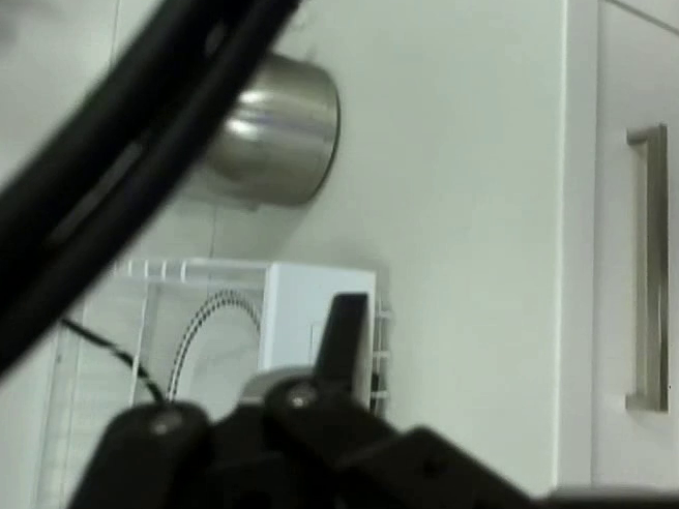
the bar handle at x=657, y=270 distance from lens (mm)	601
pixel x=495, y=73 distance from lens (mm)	616
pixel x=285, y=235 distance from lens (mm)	903
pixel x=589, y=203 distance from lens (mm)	558
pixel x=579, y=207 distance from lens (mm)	551
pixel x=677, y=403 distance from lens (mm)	622
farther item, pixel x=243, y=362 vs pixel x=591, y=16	pixel x=243, y=362
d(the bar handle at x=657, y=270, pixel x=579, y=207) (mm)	109
